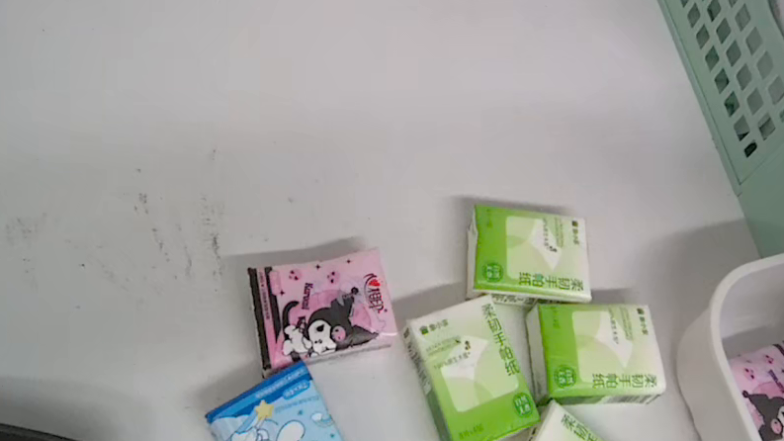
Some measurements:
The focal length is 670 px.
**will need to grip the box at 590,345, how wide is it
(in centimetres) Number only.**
5

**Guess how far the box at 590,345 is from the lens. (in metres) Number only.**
0.39

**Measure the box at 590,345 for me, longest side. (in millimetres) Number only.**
79

